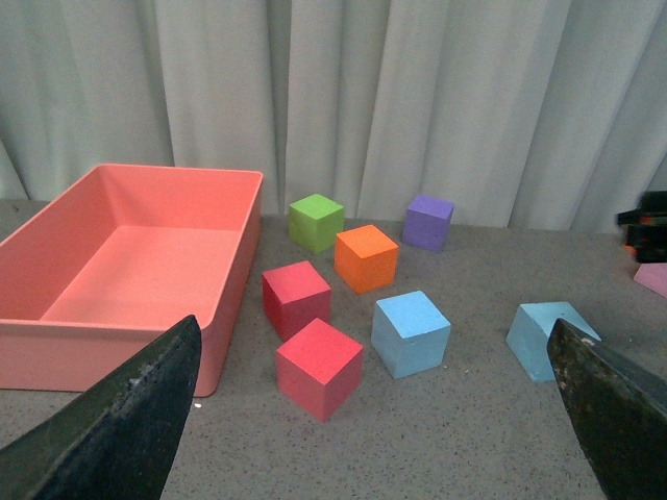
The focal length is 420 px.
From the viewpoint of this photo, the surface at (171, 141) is 651 mm away.
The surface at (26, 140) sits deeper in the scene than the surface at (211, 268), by 88 mm.
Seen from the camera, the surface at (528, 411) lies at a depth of 409 mm.
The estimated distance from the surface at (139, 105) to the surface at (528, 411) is 652 mm.
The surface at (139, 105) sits 621 mm from the camera.
